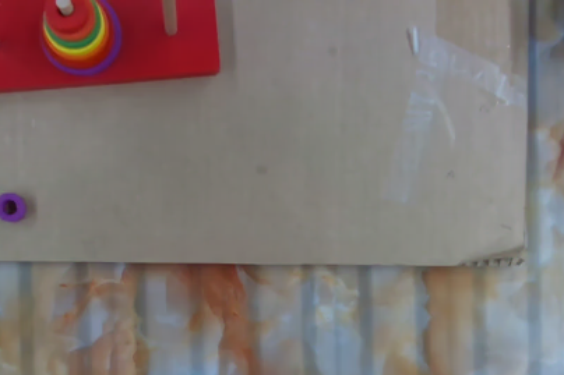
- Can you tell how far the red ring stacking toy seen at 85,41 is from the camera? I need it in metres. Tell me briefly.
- Looks like 0.388 metres.
